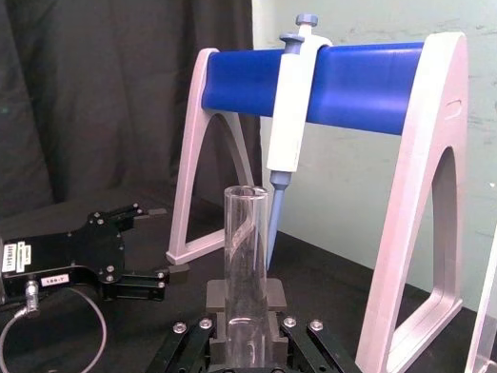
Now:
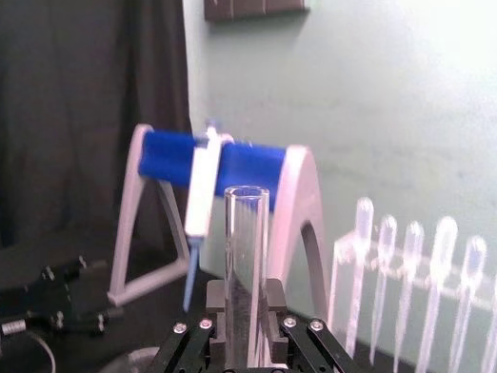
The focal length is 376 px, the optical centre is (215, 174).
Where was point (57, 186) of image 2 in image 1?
[110, 138]
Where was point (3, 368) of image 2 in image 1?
[49, 329]
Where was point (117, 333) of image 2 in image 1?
[180, 295]
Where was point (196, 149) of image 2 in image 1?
[284, 57]
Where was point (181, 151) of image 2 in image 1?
[257, 71]
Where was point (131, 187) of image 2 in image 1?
[194, 125]
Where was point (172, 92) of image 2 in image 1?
[234, 33]
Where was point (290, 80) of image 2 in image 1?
[381, 5]
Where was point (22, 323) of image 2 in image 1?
[65, 277]
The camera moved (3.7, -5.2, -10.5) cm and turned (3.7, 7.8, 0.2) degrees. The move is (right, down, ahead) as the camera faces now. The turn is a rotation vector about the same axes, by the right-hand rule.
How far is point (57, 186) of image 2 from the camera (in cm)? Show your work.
Same point in image 1: (110, 138)
Lens distortion: small
Without the rotation = (110, 138) rotated by (-3.7, -7.8, -0.2) degrees = (53, 162)
Shift in y = 162 - 186 = -24 px
Pixels from centre = 162 - 174 = -12 px
Depth = (focal length × move down - pixels from centre × move ahead) / shift = (376 × (-5.2) - (-12) × (-10.5)) / (-24) = (-1955.2 - 126) / (-24) = -2081.2 / (-24) = 86.7 cm
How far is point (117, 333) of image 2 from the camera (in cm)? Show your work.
Same point in image 1: (180, 295)
Lens distortion: small
Without the rotation = (180, 295) rotated by (-3.7, -7.8, -0.2) degrees = (126, 326)
Shift in x = 126 - 117 = 9 px, too small to triangulate
Depth by eye ≈ 53.1 cm
